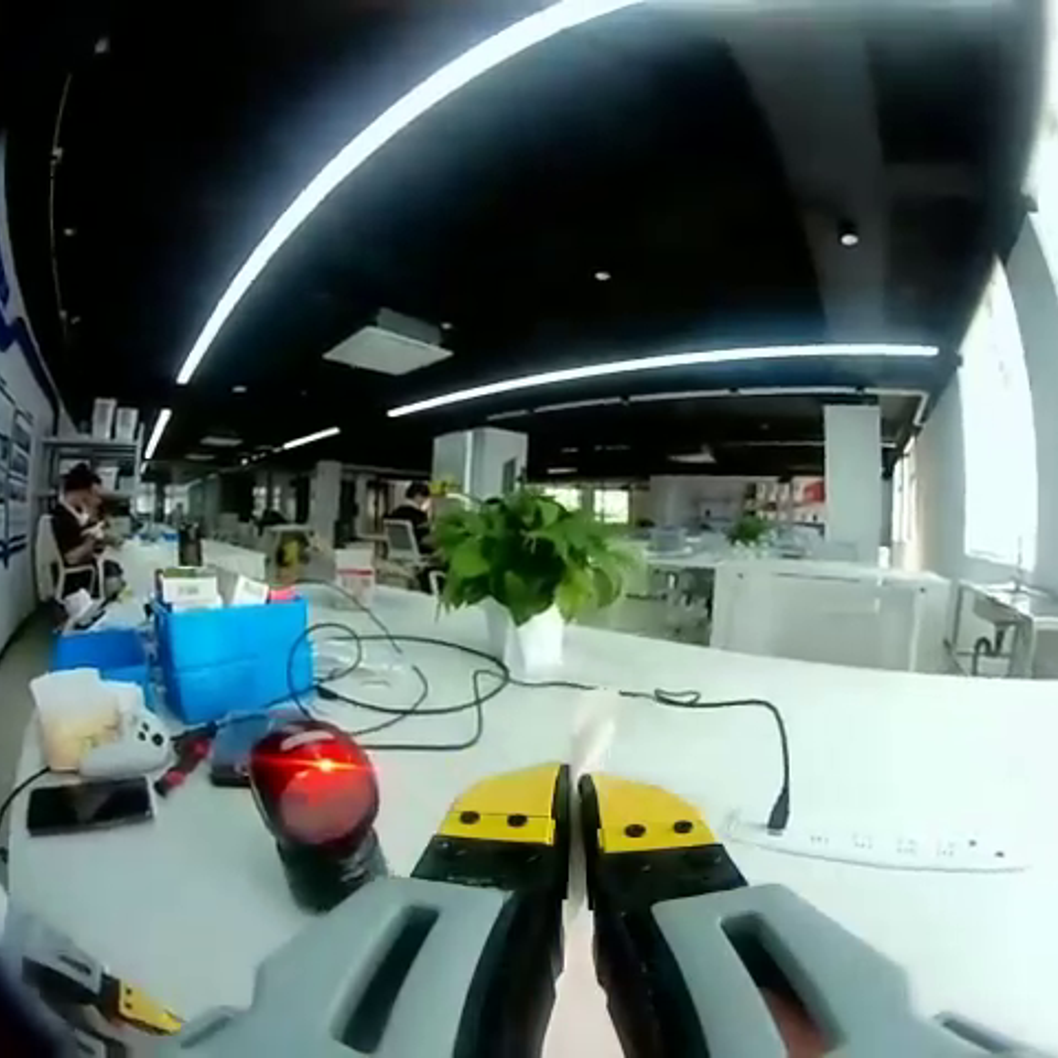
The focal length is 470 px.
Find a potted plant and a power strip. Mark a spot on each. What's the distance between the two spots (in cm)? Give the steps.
Potted plant: at (527, 556), depth ≈ 73.0 cm
Power strip: at (904, 849), depth ≈ 27.1 cm
Gap across the image ≈ 44.5 cm
Depth gap = 73.0 − 27.1 = 45.9 cm
Distance = √(gap across the image² + depth gap²) = √(44.5² + 45.9²) = 63.9 cm
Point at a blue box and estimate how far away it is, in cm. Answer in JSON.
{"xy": [232, 660], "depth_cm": 43.9}
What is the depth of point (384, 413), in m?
4.833
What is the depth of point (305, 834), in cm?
20.2
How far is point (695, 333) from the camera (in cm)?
362.9
